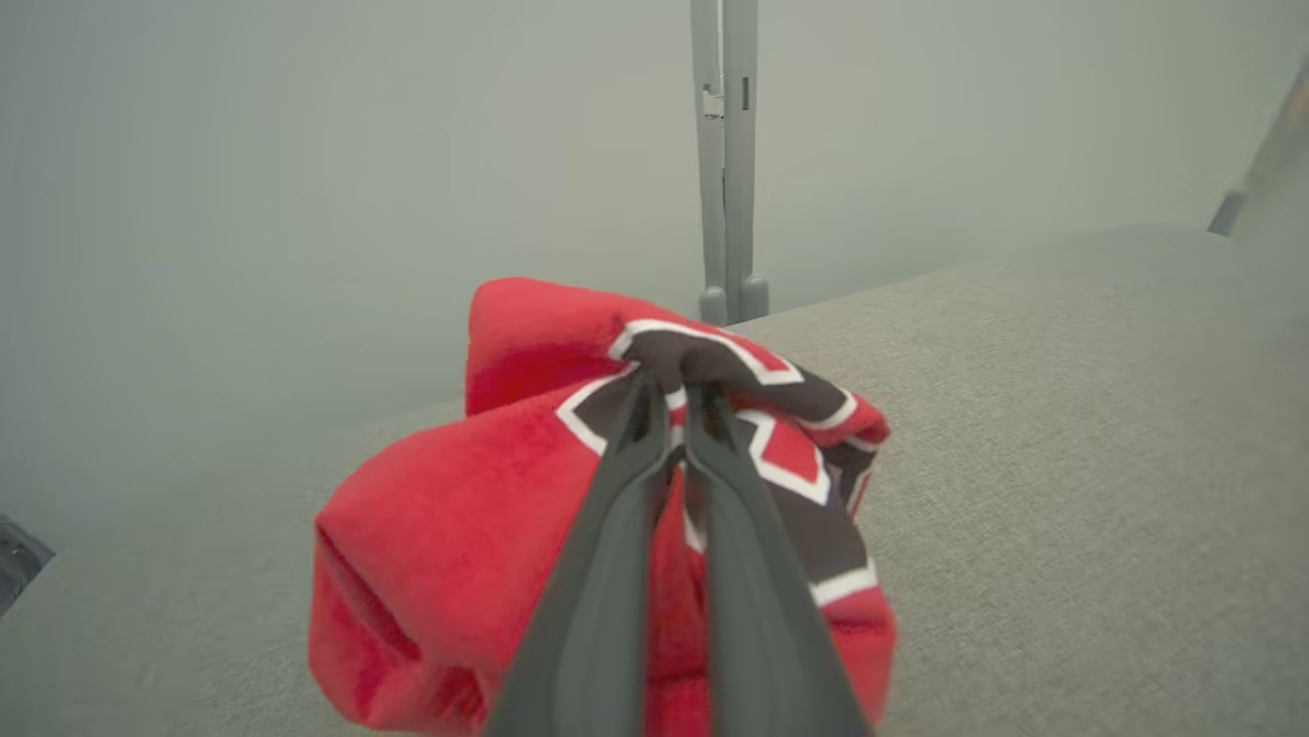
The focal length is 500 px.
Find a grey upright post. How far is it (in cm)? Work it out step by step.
Location: (735, 153)
Edges: (698, 162), (755, 160)
Size in pixels = √((755 - 698)² + (162 - 160)²) = 57 px
True size ≈ 7.4 cm
Distance = focal length · true size / size in pixels = 500 · 7.4 / 57 = 64.9 cm
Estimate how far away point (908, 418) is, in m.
0.303
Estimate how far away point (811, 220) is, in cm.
69.4
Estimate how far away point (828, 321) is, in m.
0.404
